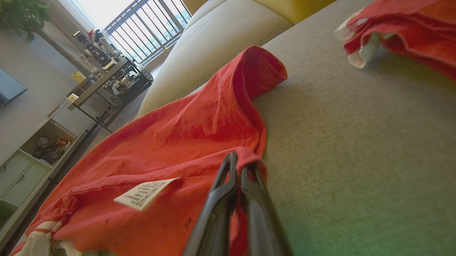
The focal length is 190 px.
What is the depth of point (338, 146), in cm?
11.9
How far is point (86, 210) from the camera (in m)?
0.209
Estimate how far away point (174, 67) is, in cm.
67.9
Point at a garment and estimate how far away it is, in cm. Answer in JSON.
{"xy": [175, 144], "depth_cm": 20.4}
